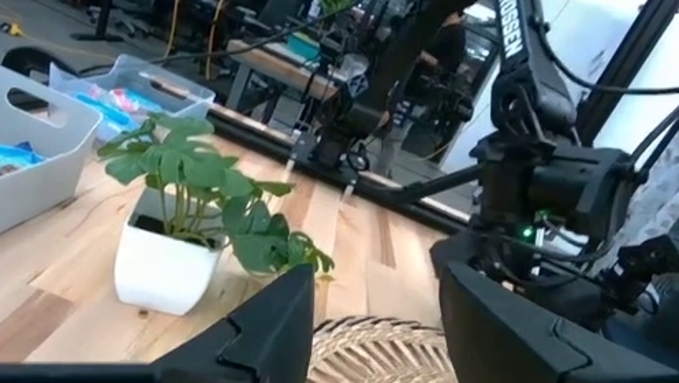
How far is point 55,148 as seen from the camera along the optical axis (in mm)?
409

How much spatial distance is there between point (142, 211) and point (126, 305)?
0.068m

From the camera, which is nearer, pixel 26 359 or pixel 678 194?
pixel 26 359

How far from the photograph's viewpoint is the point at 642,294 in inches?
33.14

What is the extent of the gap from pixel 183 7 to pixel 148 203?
3.693m

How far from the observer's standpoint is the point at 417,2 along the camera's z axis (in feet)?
1.997

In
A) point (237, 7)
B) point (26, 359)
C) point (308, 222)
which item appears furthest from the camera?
point (237, 7)

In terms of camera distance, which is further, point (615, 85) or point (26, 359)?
point (615, 85)

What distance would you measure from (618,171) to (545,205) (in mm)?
65

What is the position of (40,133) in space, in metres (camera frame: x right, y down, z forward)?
(-0.277, -0.054, 0.408)

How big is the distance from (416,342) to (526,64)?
0.928 feet

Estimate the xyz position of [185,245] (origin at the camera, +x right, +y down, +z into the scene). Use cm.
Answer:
(-10.4, 3.6, 29.6)

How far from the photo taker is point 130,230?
29.0cm

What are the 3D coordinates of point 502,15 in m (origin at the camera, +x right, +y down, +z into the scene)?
(0.179, -0.193, 0.489)

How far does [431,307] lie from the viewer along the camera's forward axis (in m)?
0.519

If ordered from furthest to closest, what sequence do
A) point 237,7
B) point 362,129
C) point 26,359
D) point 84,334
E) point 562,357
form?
1. point 237,7
2. point 362,129
3. point 84,334
4. point 26,359
5. point 562,357

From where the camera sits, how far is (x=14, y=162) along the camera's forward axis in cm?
34.1

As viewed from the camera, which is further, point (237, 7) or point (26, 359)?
point (237, 7)

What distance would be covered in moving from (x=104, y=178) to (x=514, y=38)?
1.458ft

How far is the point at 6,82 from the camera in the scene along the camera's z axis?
39.8cm

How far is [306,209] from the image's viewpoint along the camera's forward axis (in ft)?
2.085

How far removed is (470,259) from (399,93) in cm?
35.1

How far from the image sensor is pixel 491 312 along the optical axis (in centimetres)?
7.6
